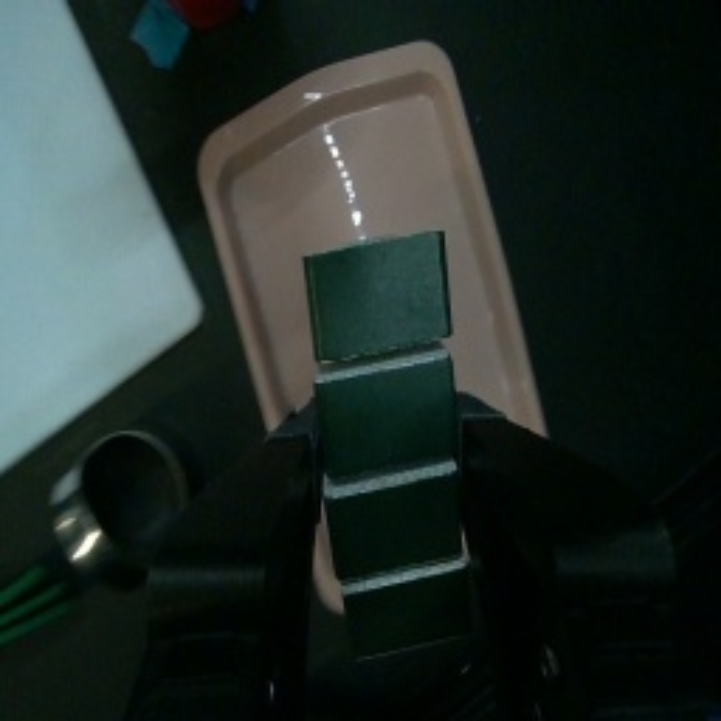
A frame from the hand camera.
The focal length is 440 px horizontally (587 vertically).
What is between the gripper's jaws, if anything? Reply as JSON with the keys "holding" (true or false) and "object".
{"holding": true, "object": "stack of dark green blocks"}
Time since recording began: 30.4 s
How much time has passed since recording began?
30.4 seconds have passed since recording began.
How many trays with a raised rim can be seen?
Just one
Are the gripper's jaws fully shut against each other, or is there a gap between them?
The jaws are partly open, with a gap between them.
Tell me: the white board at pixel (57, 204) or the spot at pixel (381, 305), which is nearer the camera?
the spot at pixel (381, 305)
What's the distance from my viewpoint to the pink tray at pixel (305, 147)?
24.9 cm
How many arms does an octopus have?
An octopus has eight arms.
